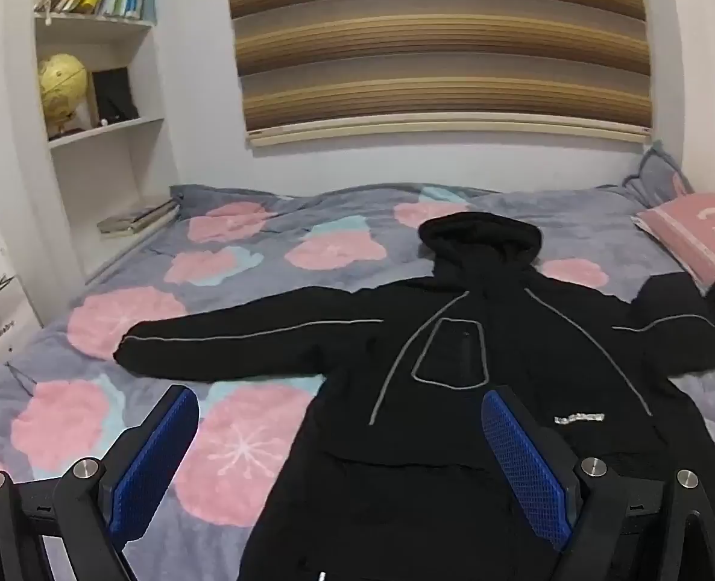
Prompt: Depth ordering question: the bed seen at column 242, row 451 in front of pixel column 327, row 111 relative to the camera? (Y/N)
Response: Y

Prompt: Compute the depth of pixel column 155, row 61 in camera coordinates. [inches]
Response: 38.7 inches

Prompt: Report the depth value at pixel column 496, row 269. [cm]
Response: 71.2 centimeters

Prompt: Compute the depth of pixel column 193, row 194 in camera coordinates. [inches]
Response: 47.6 inches

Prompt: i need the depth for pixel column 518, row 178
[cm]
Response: 110.0 centimeters

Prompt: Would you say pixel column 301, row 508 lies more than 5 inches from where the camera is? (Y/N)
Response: Y

